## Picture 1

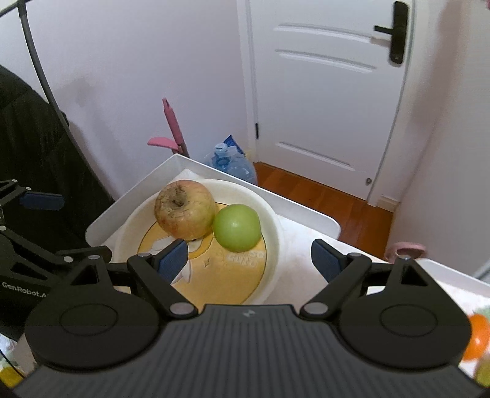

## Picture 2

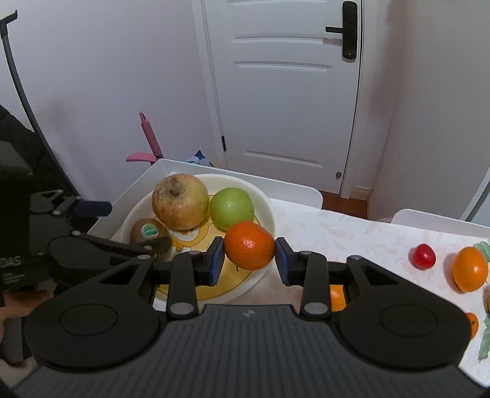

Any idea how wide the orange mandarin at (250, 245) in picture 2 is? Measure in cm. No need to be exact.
3 centimetres.

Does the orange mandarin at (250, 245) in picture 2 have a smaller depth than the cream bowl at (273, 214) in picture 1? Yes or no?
Yes.

